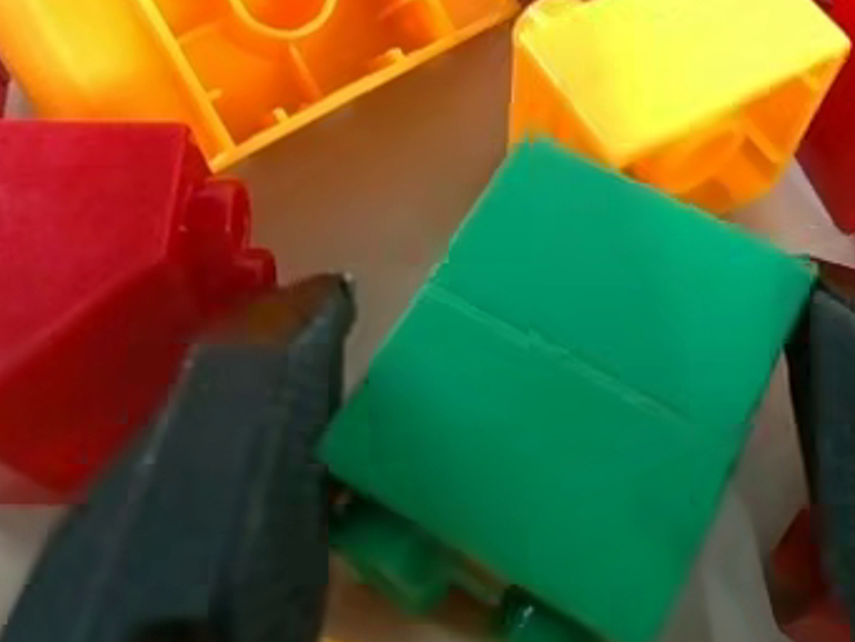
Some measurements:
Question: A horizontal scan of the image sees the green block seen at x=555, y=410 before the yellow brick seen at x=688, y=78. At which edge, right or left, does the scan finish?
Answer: right

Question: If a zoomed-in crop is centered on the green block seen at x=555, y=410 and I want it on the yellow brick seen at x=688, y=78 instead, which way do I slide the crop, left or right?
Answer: right

